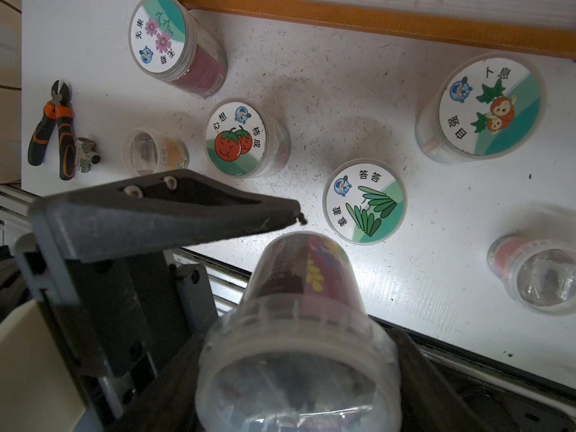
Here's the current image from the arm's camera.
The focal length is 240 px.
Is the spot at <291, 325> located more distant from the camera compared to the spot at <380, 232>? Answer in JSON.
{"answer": false}
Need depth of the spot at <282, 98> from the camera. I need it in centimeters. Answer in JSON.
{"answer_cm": 33.4}
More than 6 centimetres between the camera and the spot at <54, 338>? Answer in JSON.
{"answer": true}
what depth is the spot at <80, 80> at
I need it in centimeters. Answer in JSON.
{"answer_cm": 42.1}
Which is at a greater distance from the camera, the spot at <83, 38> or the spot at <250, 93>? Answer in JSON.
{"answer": "spot at <83, 38>"}
